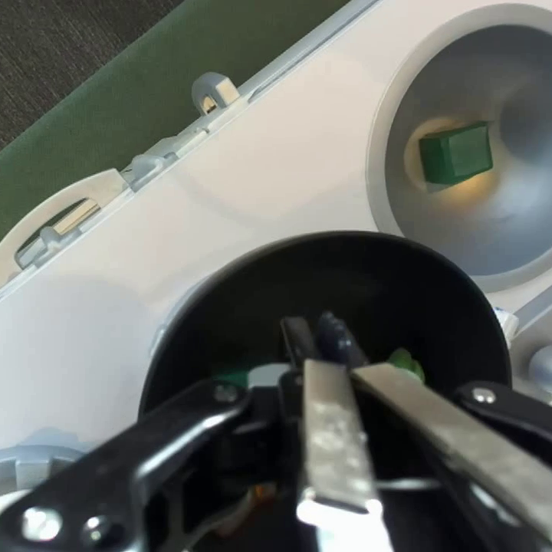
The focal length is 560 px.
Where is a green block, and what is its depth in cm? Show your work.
Pixel: (455, 150)
Edges: (450, 129), (463, 180)
Apparent span = sqrt((463 - 450)^2 + (180 - 129)^2) = 53 px
Actual span ≈ 3.4 cm
Distance = focal length * actual span / apparent span = 560 * 3.4 / 53 = 35.9 cm
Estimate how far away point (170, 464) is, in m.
0.093
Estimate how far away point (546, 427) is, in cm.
11.1
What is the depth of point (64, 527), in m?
0.077
